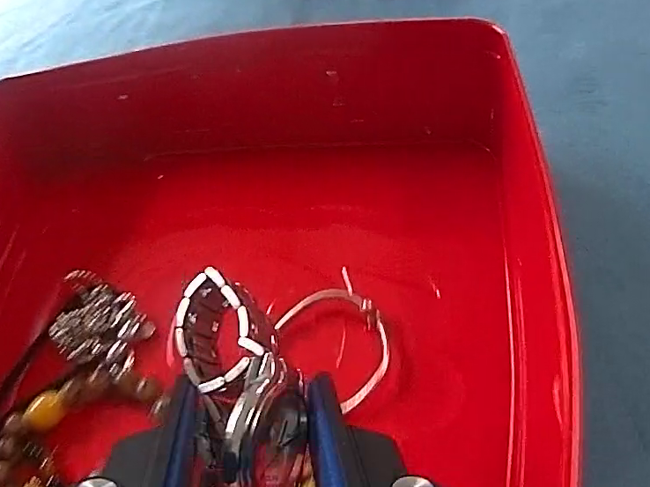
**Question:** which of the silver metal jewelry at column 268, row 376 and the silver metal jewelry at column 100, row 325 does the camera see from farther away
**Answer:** the silver metal jewelry at column 100, row 325

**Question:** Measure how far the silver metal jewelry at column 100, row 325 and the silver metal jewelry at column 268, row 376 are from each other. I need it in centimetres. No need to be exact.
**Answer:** roughly 13 centimetres

